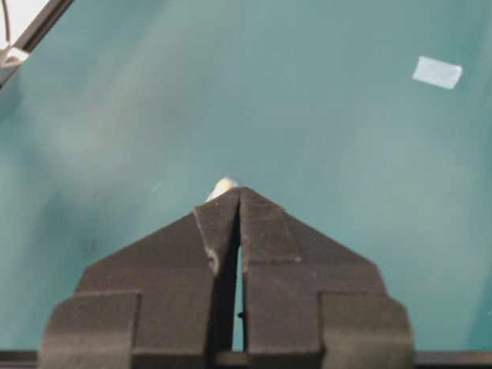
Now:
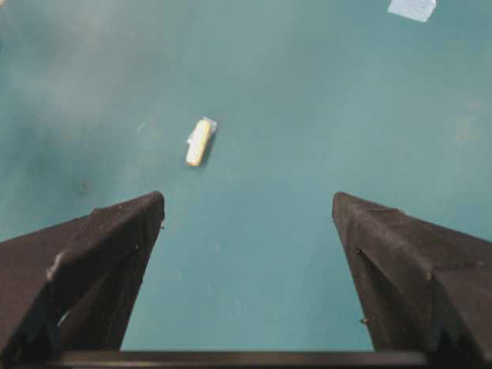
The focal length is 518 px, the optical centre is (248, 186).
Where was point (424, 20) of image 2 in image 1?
[451, 87]
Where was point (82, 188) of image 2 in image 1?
[90, 248]
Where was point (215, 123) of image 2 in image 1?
[236, 181]
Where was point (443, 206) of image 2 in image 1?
[484, 278]
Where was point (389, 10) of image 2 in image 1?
[414, 77]
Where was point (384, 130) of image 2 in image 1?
[415, 195]
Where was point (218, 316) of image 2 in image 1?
out of view
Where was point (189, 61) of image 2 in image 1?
[210, 122]
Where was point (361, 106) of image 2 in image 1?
[389, 171]
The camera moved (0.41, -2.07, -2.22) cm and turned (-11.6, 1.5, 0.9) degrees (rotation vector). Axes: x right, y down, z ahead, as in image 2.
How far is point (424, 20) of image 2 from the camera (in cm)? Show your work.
Same point in image 1: (451, 87)
Lens distortion: small
With the camera's turn undone = (451, 87) rotated by (11.6, -1.5, -0.9) degrees = (445, -29)
Parallax in y = -29 − 20 = -49 px
Pixels from centre = -29 − 186 = -215 px
Depth = (focal length × move down − pixels from centre × move ahead) / parallax = (518 × (-2.07) − (-215) × (-2.22)) / (-49) = (-1072.26 − 477.3) / (-49) = -1549.56 / (-49) = 31.6 cm
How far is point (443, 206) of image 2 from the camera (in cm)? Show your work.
Same point in image 1: (484, 278)
Lens distortion: small
With the camera's turn undone = (484, 278) rotated by (11.6, -1.5, -0.9) degrees = (465, 168)
Parallax in y = 168 − 206 = -38 px
Pixels from centre = 168 − 186 = -18 px
Depth = (focal length × move down − pixels from centre × move ahead) / parallax = (518 × (-2.07) − (-18) × (-2.22)) / (-38) = (-1072.26 − 39.96) / (-38) = -1112.22 / (-38) = 29.3 cm
